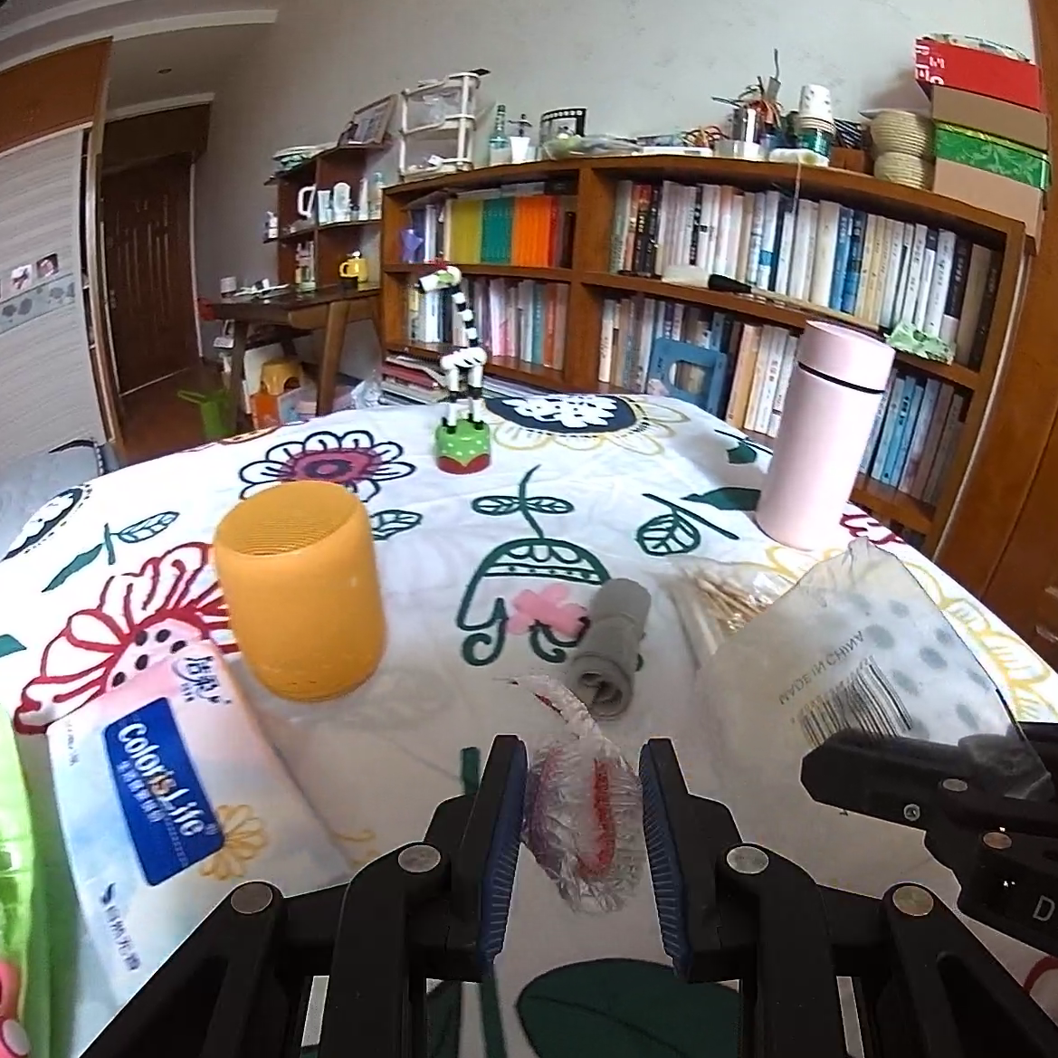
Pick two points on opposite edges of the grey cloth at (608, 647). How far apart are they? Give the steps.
Actual size ≈ 2.5 cm
Endpoints: (581, 642), (637, 653)
Size in pixels = √((637 − 581)² + (653 − 642)²) = 57 px
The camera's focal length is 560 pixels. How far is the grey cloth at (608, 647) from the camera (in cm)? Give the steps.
Distance = focal length × actual size ÷ size in pixels = 560 × 2.5 ÷ 57 = 24.6 cm
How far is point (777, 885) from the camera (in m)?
0.070
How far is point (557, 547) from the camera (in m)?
0.346
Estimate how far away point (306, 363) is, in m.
2.267
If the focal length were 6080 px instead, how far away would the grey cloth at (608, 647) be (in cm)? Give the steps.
Distance = focal length × actual size ÷ size in pixels = 6080 × 2.5 ÷ 57 = 266.7 cm
